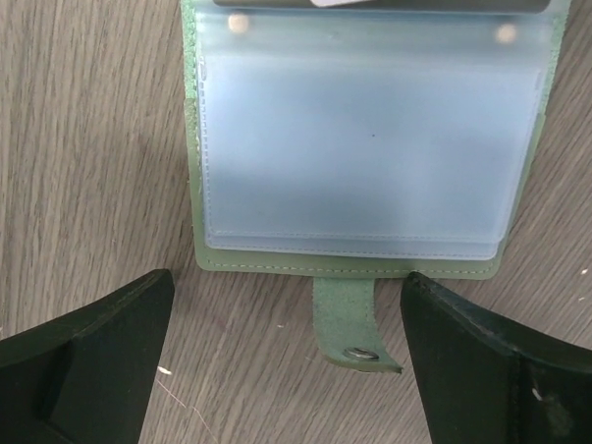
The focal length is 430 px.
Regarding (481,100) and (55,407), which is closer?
(55,407)

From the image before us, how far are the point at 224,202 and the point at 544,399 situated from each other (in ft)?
0.312

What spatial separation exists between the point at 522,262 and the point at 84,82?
15.5 centimetres

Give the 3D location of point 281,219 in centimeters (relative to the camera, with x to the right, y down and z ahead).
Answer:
(-0.5, -0.1, 13.5)

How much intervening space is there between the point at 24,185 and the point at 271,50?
0.307 ft

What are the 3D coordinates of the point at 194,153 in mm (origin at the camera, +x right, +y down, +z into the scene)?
(-31, -21, 129)

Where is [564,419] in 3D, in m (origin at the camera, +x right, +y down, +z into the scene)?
(0.039, 0.029, 0.061)

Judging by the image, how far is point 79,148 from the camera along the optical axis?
0.440 ft

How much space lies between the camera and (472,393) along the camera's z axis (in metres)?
0.091

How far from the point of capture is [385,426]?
183 mm

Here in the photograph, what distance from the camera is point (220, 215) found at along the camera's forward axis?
13.2 centimetres

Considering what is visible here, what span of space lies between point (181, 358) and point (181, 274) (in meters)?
0.040

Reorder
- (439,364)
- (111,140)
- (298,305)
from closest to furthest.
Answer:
(439,364) < (111,140) < (298,305)

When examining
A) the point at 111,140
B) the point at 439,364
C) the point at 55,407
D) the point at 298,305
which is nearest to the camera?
the point at 55,407

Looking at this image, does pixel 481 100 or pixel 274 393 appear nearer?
pixel 481 100

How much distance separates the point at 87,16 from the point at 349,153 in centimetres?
8.4

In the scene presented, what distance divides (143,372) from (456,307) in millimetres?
88

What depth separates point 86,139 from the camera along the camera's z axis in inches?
5.23

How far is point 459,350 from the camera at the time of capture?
0.320ft

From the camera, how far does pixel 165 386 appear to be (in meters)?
0.176

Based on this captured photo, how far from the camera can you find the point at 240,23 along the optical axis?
113 millimetres

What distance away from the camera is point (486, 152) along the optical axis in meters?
0.126

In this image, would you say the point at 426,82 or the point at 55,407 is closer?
the point at 55,407
